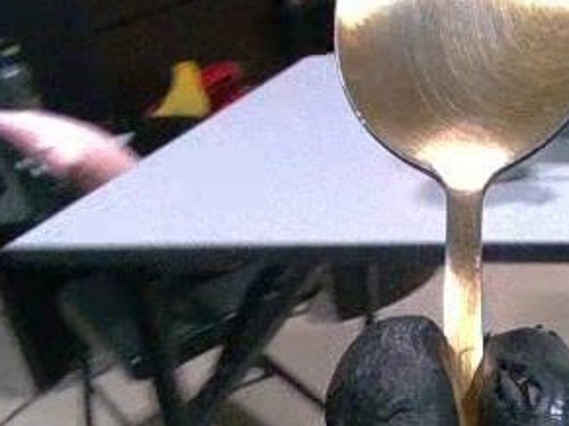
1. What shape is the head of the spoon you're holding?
It is rounded, like an oval bowl.
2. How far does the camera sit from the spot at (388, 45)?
4.7 inches from the camera.
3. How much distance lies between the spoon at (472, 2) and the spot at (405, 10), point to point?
I'd say 0.4 inches.
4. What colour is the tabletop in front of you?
White
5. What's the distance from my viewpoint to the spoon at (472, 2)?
About 4.6 inches from the camera.
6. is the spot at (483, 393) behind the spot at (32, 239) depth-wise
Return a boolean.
false
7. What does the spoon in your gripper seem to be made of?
It seems to be made of shiny metal.
